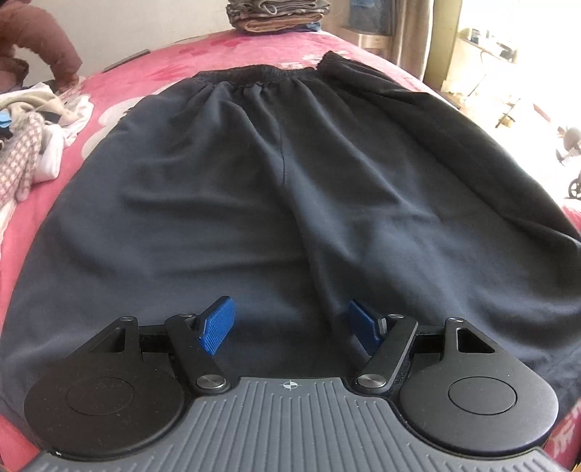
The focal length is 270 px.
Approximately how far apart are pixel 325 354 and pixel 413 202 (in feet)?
0.458

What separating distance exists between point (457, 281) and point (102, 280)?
0.260 m

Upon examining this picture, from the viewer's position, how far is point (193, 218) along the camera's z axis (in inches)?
8.05

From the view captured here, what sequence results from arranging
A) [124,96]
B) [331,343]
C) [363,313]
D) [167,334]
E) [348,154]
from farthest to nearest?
[124,96] > [348,154] > [331,343] > [363,313] > [167,334]

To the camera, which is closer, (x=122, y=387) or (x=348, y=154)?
(x=122, y=387)

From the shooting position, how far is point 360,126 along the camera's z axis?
10.51 inches

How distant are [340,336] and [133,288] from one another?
0.478 ft

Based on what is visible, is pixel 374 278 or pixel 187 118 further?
pixel 187 118

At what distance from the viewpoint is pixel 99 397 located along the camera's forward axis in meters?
0.044

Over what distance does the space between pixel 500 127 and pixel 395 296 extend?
2030mm

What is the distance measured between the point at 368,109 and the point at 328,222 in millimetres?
180

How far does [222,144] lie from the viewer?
254 millimetres

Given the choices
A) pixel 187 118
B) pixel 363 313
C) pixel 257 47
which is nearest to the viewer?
pixel 363 313

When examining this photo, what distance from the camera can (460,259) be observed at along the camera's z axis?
0.573 ft

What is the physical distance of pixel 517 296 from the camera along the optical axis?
155mm

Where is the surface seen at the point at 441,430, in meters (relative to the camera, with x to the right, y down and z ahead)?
(0.031, 0.041, 0.040)

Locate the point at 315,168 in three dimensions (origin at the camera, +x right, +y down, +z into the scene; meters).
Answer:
(0.016, -0.059, 0.227)

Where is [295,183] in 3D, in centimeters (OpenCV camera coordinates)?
(-0.1, -4.2, 20.8)

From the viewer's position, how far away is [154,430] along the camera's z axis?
40 mm

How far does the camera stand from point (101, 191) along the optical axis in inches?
8.23

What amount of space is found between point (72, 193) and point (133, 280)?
0.126 metres

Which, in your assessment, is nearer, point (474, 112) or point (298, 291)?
point (298, 291)

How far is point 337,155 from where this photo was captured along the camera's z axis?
0.760 ft
